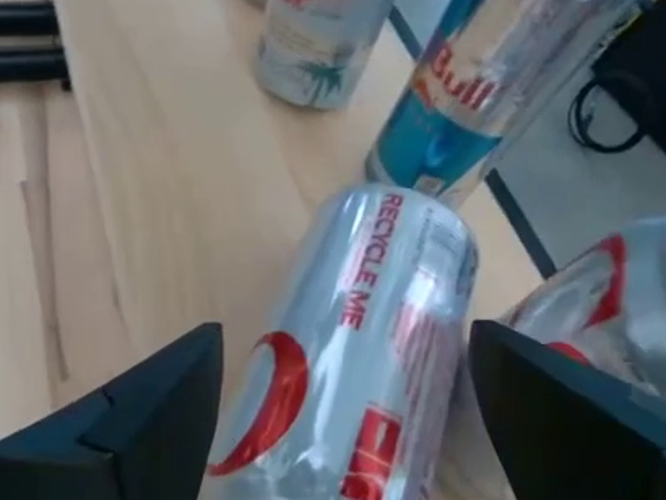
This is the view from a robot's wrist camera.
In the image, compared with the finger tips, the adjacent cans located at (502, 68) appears higher.
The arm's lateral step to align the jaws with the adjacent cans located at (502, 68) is 6.0 cm right.
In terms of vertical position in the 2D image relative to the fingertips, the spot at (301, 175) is further up.
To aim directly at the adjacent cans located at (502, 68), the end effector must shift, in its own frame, up.
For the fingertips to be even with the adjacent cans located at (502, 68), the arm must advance 9.8 cm.
